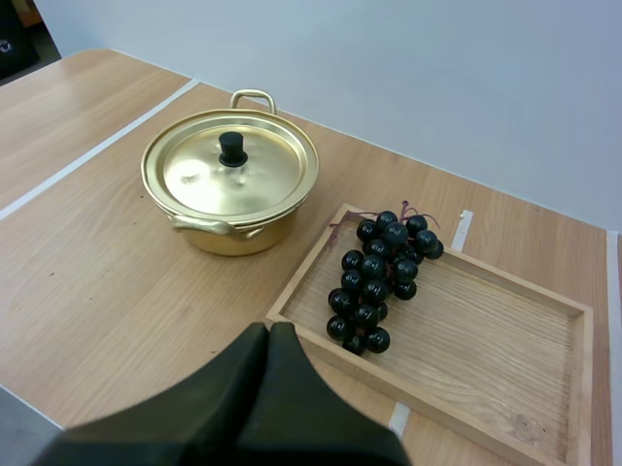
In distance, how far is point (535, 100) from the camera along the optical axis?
1.291 ft

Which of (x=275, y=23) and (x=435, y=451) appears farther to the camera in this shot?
(x=275, y=23)

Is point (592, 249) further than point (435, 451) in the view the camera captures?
Yes

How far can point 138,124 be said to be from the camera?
0.516m

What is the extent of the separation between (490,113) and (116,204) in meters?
0.435

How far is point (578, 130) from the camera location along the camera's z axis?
394mm

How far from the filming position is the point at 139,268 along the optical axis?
37.0cm

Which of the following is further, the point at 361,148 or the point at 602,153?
the point at 361,148

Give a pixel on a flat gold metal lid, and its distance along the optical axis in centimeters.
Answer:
(195, 175), 35.4 centimeters

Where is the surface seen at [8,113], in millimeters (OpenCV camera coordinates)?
(-415, -169, 508)

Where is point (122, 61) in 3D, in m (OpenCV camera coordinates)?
(-0.314, -0.289, 0.614)

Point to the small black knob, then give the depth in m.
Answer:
(231, 148), 0.348 m

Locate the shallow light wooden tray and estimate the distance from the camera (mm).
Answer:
[486, 331], 346 mm

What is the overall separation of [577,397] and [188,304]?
340mm

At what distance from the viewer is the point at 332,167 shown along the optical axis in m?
0.490

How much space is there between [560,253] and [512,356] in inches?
6.47

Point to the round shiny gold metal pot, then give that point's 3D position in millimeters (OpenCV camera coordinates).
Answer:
(258,238), at (-53, 2, 361)

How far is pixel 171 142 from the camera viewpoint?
38.4 centimetres

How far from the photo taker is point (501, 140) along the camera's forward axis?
17.32 inches

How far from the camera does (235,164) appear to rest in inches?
14.15

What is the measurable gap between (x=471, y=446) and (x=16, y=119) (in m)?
0.647

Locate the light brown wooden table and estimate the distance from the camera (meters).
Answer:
(98,273), 0.363 meters
